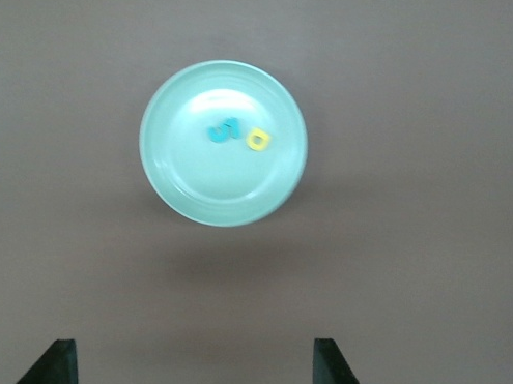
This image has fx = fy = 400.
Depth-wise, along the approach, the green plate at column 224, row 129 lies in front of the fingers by 0.341 metres.
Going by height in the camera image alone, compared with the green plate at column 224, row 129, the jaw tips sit lower.
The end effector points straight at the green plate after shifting 0.013 metres right and 0.114 metres up.
